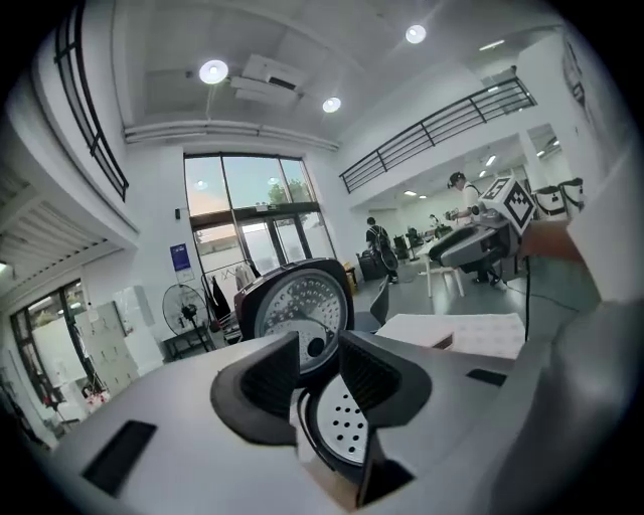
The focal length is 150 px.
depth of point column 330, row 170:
5.06 metres
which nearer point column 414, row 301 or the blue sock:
no blue sock in view
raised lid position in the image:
column 291, row 307
